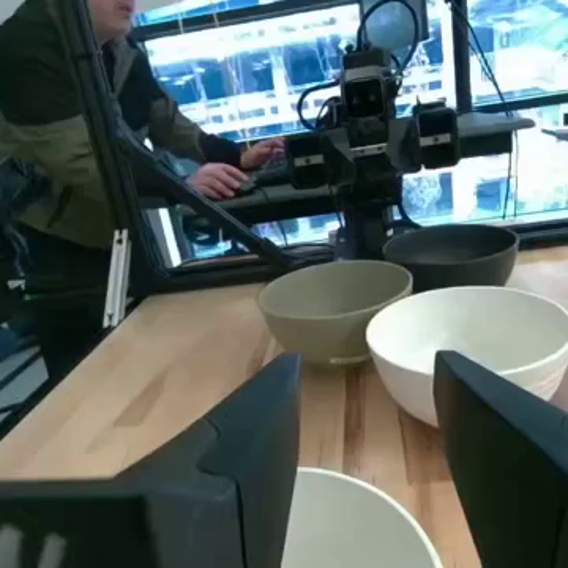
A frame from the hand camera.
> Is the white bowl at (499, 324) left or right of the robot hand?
Right, as far as I can tell.
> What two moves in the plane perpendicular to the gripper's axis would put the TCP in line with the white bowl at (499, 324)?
You'd move 0.135 m to the right and 0.126 m down.
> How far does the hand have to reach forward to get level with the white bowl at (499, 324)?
Approximately 0.294 m.
